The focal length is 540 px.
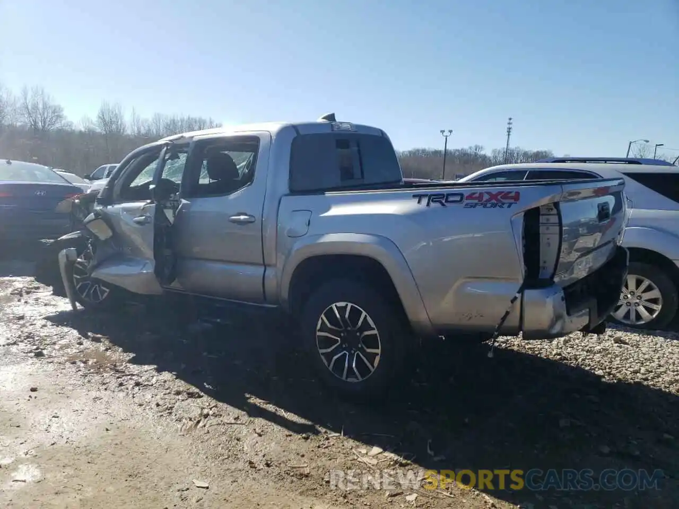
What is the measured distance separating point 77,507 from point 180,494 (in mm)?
509

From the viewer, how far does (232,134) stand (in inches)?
189

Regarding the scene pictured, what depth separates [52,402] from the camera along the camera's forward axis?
4000mm

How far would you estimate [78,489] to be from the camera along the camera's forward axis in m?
2.93

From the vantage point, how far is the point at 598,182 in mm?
3520

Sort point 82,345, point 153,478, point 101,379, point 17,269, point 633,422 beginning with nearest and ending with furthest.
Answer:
point 153,478
point 633,422
point 101,379
point 82,345
point 17,269

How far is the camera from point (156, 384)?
4.34 metres

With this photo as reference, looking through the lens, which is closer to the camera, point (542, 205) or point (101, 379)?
point (542, 205)

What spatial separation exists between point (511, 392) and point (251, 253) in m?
2.32

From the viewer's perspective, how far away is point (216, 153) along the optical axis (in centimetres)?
500

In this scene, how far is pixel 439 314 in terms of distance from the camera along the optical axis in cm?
344

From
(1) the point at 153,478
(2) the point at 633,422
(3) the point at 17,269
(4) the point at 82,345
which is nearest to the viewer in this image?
(1) the point at 153,478

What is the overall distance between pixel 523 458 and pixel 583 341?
2557 mm

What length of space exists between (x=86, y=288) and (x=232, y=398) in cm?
316

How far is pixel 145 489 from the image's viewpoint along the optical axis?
2943 millimetres

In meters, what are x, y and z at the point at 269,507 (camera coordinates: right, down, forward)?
(-0.36, 1.31, 2.78)

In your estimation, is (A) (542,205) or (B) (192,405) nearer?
(A) (542,205)

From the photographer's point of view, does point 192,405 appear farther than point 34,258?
No

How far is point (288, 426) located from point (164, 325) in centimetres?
276

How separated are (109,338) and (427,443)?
360 centimetres

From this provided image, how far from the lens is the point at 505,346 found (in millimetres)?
5141

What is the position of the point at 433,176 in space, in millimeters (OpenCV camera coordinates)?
(4979, -4161, 28641)

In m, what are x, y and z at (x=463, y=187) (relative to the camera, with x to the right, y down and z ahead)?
(0.77, -0.41, 3.35)
